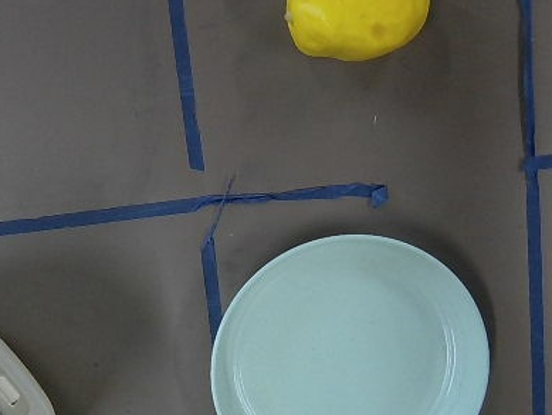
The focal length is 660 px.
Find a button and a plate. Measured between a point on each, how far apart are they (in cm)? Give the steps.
Button: pixel (2, 383), depth ≈ 40.3 cm
Plate: pixel (352, 347), depth ≈ 47.4 cm
Difference across the image ≈ 22.9 cm
Depth difference = 47.4 - 40.3 = 7.1 cm
Distance = √(difference across the image² + depth difference²) = √(22.9² + 7.1²) = 24.0 cm
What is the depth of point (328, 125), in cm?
45.5
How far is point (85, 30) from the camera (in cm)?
44.0
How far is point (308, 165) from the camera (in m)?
0.459
